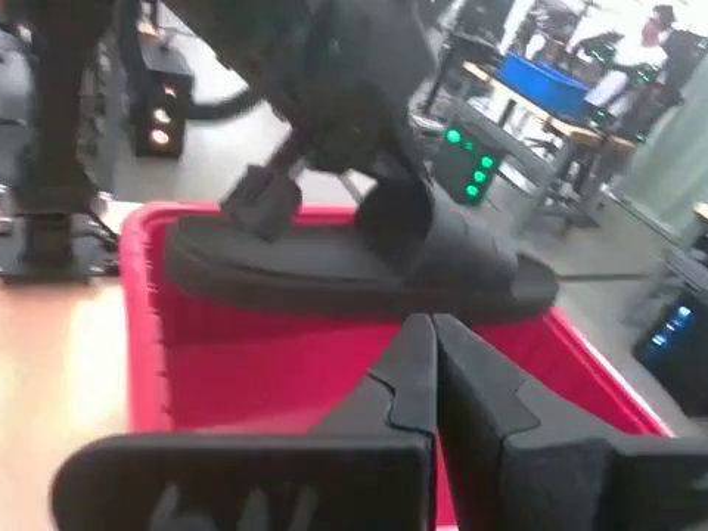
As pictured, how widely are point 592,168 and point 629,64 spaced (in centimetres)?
78.2

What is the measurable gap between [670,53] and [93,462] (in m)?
4.426

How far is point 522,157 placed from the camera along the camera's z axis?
356.0cm

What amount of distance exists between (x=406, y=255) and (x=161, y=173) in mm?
2603

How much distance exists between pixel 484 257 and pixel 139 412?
0.804ft

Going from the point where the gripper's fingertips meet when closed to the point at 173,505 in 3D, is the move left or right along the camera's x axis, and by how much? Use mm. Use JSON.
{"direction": "left", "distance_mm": 29}

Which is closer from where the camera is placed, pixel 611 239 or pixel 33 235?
pixel 33 235

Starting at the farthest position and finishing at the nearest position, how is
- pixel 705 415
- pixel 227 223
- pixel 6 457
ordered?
pixel 705 415 > pixel 6 457 > pixel 227 223

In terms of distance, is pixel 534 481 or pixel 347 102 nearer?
pixel 534 481

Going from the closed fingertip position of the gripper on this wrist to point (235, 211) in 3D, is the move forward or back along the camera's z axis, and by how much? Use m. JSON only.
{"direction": "forward", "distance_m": 0.150}

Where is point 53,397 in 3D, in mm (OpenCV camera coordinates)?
(-320, 141, 521)

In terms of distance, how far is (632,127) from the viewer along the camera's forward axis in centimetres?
352.4

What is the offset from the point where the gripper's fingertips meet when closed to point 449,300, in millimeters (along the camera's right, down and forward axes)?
(44, 4, 189)

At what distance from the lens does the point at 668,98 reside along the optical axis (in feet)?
11.653

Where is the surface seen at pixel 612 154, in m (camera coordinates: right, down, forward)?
(1.968, -0.847, 3.507)

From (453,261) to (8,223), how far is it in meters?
0.660

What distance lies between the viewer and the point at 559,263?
332.4cm

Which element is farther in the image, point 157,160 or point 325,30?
point 157,160

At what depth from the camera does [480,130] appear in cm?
386.6

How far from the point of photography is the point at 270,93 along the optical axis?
0.248 metres

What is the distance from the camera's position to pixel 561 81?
3.222 metres

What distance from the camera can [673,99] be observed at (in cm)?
356.9

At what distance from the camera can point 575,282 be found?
316.6 centimetres

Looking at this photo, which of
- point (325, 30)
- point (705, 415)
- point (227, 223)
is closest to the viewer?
point (325, 30)

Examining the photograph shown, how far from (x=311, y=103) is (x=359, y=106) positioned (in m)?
0.024

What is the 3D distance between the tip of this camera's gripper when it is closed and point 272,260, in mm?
157

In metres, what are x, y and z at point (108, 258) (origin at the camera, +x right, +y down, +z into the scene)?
(-0.341, -0.009, 0.678)
